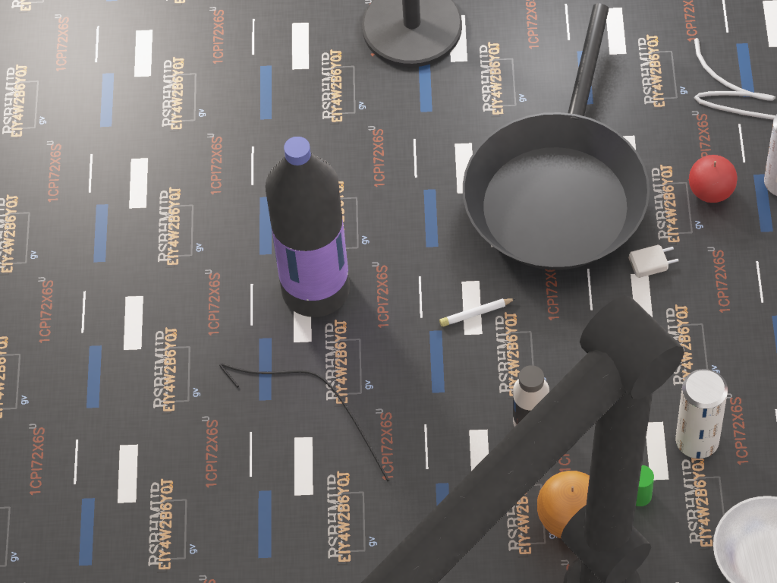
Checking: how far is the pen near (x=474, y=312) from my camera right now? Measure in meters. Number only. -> 2.95
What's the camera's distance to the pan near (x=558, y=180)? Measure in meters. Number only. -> 3.05
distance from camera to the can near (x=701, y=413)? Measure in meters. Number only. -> 2.73
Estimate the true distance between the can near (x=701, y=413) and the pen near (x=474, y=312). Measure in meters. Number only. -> 0.35
